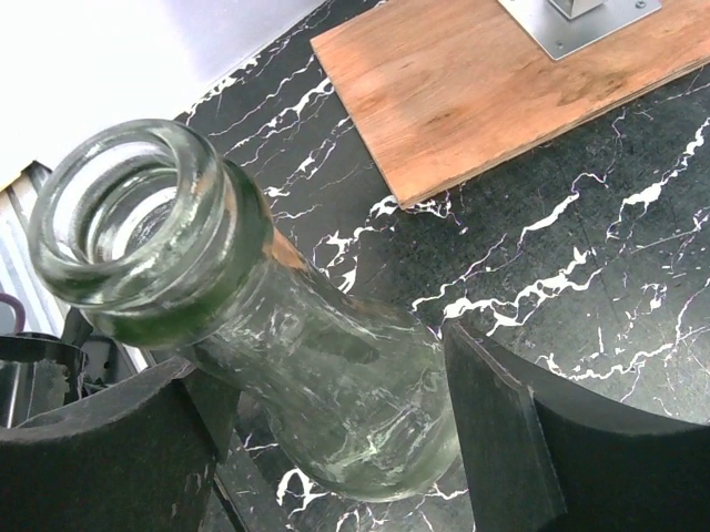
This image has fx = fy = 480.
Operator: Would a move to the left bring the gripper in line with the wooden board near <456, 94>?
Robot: no
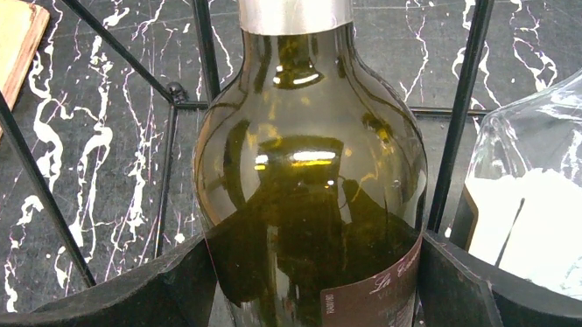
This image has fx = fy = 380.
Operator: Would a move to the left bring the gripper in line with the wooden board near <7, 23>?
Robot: yes
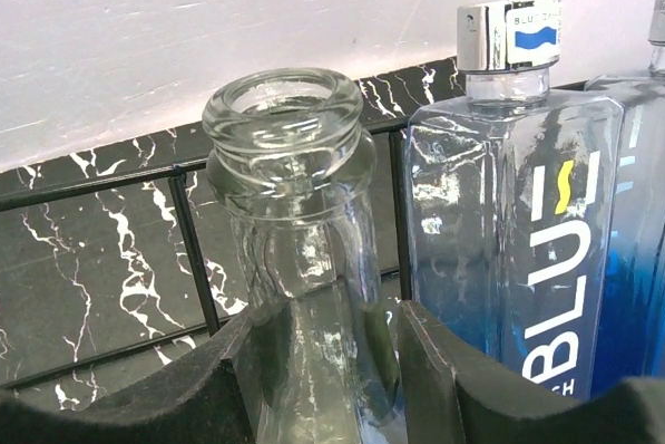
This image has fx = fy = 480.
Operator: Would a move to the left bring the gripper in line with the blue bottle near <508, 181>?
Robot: no
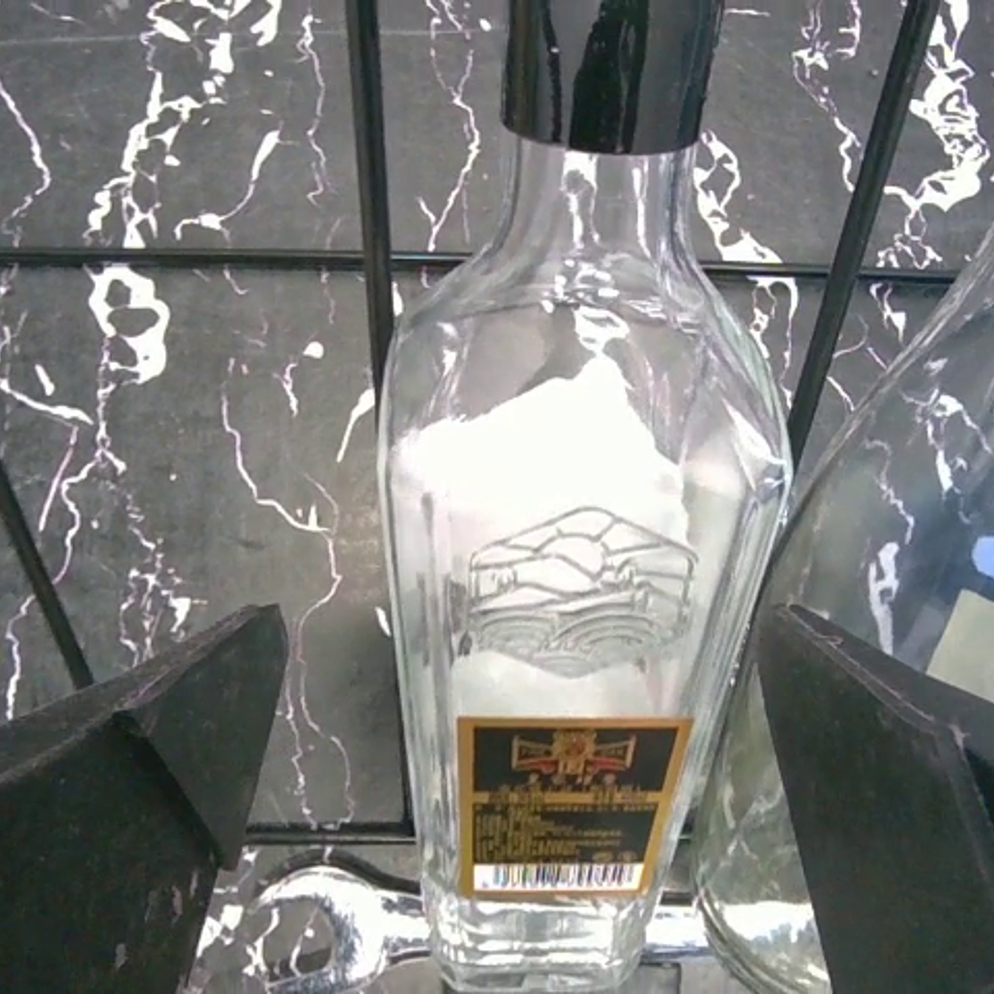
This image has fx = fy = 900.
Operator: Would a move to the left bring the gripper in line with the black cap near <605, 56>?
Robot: no
